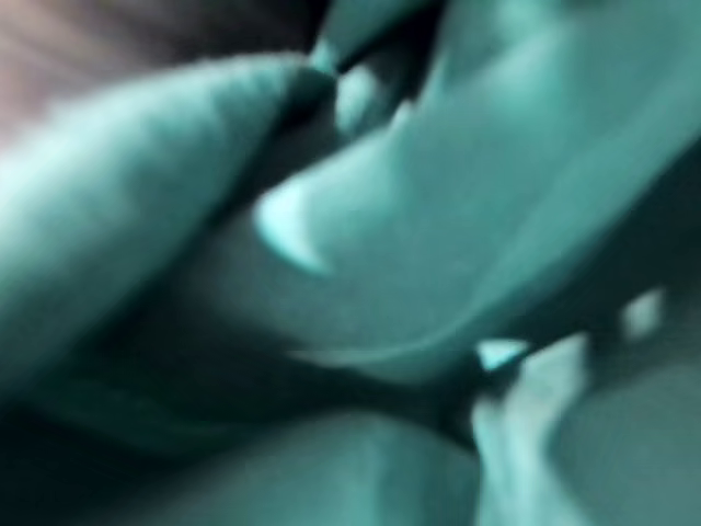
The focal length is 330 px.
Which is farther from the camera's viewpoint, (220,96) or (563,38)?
(220,96)

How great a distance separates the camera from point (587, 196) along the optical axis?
7.3cm

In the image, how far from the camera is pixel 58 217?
0.07 meters

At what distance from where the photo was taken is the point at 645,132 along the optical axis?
6.9 centimetres

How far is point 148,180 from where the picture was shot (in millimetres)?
72

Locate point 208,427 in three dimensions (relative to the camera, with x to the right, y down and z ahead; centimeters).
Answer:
(-2.6, 3.0, 6.5)

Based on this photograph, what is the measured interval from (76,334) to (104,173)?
0.04 meters

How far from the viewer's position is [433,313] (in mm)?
72

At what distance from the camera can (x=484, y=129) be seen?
0.225 ft

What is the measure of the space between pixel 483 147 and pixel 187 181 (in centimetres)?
6.7

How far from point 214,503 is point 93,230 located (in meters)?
0.06

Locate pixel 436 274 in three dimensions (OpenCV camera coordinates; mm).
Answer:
(20, 0, 71)

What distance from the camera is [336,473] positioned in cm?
6.6

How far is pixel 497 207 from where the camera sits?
7.0 centimetres

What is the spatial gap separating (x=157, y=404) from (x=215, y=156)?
0.06 meters

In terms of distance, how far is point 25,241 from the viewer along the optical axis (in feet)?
0.20

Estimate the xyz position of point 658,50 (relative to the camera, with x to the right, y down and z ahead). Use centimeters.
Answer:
(6.4, -4.6, 6.5)

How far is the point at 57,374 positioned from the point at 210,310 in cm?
4.2
